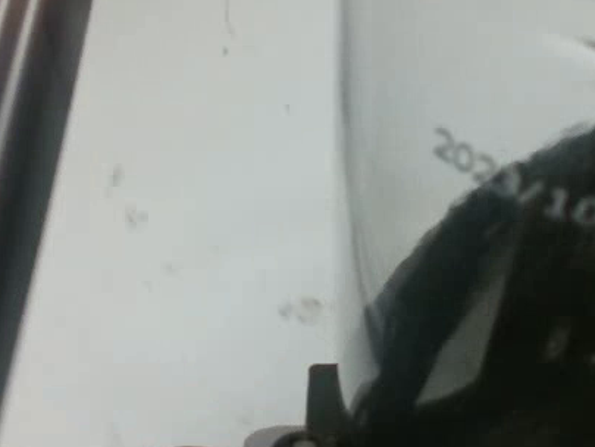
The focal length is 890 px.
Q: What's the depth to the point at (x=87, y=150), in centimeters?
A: 51.7 cm
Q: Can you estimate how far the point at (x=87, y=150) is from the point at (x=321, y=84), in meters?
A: 0.144 m
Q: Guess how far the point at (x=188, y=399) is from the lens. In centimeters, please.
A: 39.4 cm
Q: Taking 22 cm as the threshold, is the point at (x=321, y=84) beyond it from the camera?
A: yep
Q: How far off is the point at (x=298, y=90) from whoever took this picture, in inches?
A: 18.7 in
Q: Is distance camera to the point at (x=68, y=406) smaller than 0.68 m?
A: yep
